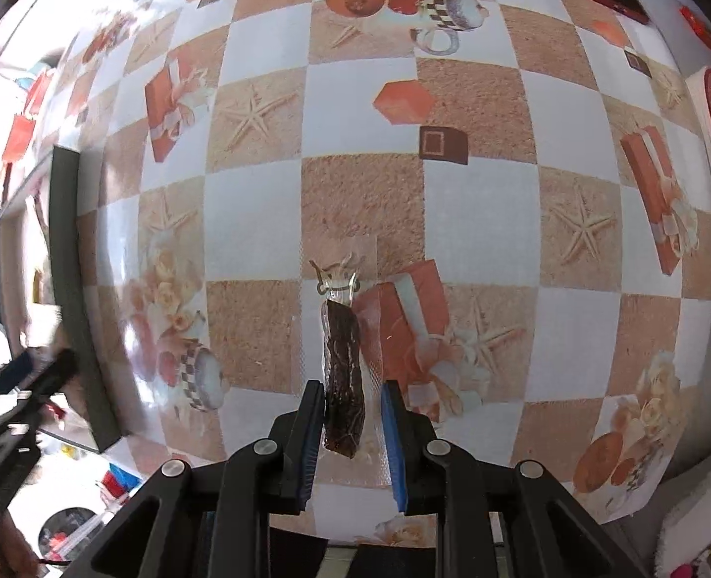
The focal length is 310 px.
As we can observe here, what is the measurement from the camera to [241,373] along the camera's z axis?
0.168 m

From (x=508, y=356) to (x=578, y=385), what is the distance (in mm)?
56

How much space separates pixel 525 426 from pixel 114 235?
1.019 feet

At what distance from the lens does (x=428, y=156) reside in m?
0.142

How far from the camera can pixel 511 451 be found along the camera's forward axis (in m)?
0.149

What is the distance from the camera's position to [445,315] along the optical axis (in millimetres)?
148

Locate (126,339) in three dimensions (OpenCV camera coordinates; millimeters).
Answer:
(-176, 35, 182)

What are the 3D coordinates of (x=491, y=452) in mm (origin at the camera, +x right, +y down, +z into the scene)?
(83, 96, 150)

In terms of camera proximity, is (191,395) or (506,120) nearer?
(506,120)

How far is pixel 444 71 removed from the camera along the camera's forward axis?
135mm

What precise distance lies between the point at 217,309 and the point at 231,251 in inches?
1.40

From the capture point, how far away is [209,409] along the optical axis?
6.86 inches

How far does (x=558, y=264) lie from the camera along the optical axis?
0.137 meters

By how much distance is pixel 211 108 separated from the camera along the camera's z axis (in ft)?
0.507

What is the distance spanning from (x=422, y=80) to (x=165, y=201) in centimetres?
17.3

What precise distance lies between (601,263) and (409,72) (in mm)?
152

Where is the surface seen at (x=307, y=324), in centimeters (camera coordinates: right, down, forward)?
(-2.5, 1.9, 15.8)

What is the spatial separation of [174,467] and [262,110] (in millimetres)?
177

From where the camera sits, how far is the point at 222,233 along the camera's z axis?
0.161 metres
